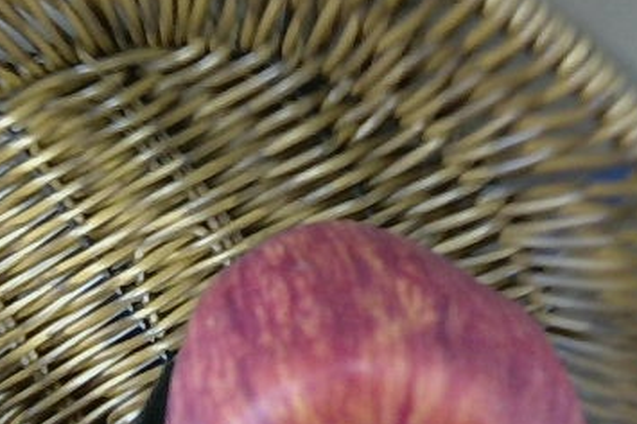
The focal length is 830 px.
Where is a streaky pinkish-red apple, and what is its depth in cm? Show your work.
Position in the image: (374, 385)
Opposite edges: (169, 394), (576, 394)
Apparent size = 576 − 169 = 407 px
True size ≈ 5.6 cm
Distance = focal length × true size / apparent size = 830 × 5.6 / 407 = 11.4 cm
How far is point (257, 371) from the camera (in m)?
0.11
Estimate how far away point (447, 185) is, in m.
0.20
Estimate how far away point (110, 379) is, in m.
0.21
